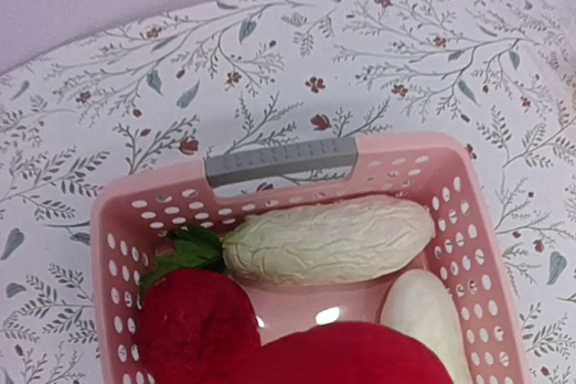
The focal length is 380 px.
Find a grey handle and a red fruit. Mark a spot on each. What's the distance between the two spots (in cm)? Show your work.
Grey handle: pixel (290, 158), depth ~ 18.7 cm
Red fruit: pixel (198, 326), depth ~ 17.0 cm
Difference across the image ~ 9.3 cm
Depth difference = 18.7 - 17.0 = 1.7 cm
Distance = sqrt(difference across the image**2 + depth difference**2) = sqrt(9.3**2 + 1.7**2) = 9.5 cm
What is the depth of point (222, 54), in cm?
29.7
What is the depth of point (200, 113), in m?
0.280
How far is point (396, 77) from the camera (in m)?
0.313
